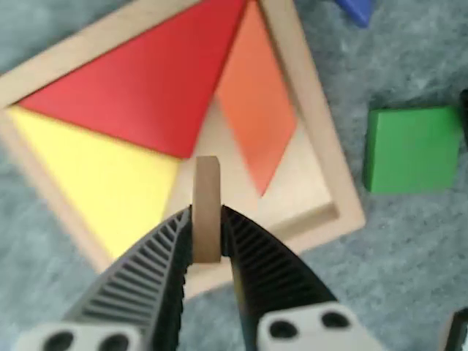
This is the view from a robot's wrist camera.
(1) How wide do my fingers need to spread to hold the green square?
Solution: About 3.4 centimeters.
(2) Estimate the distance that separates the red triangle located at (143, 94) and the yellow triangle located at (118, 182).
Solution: About 3.7 centimeters.
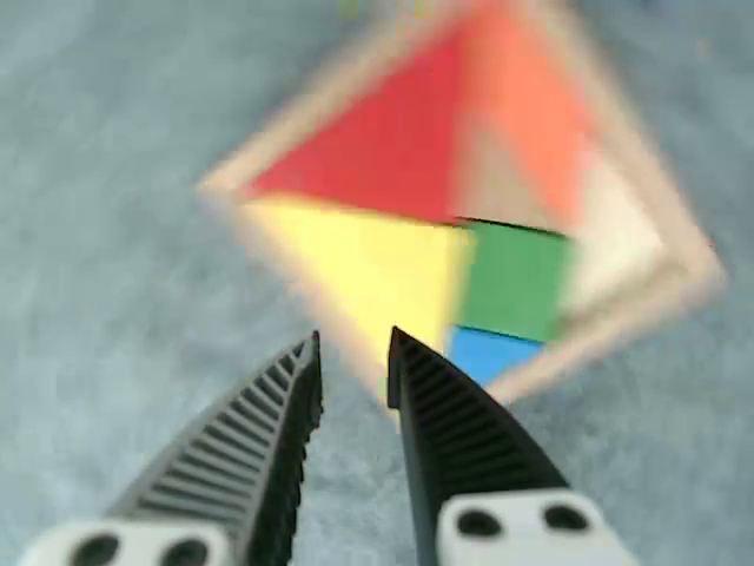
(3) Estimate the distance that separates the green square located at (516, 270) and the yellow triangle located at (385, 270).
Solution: About 4.0 centimeters.
